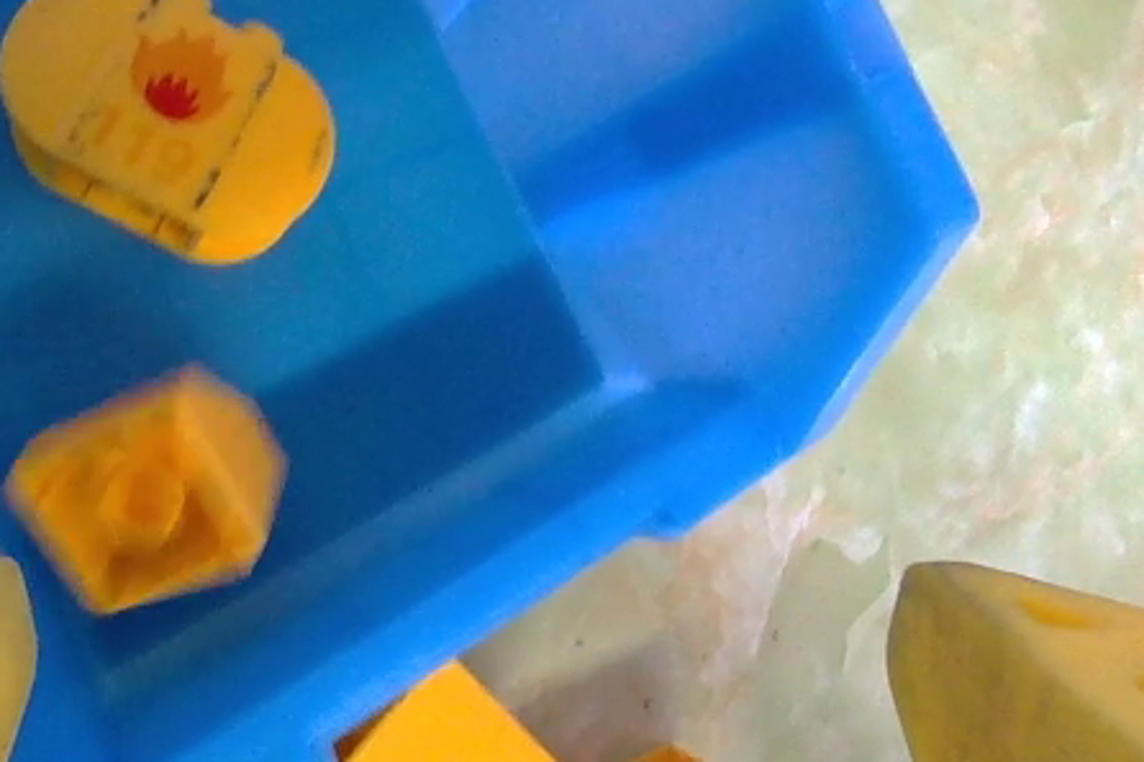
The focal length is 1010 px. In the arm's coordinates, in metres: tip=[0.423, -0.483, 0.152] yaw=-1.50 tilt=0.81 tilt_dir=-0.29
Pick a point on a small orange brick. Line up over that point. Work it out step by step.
Small orange brick: at (147, 488)
Where the gripper would land: (284, 513)
Gap right in the image ≈ -0.024 m
Gap up in the image ≈ 0.005 m
Image right, in the arm's axes = (cos(yaw), sin(yaw)) = (cos(-1.50), sin(-1.50)) = (0.071, -0.997)
Image up, in the arm's axes = (-sin(yaw), cos(yaw)) = (0.997, 0.071)
Move = gap right × image right + gap up × image up = -0.024 × (0.071, -0.997) + 0.005 × (0.997, 0.071) = (0.003, 0.024) m
Goal = tip + move = (0.423, -0.483) + (0.003, 0.024) = (0.426, -0.459) m
Distance to move = √(0.003² + 0.024²) = 0.024 m
Lined up before moving (within 0.02 m)? 0.024 ≥ 0.02, so no
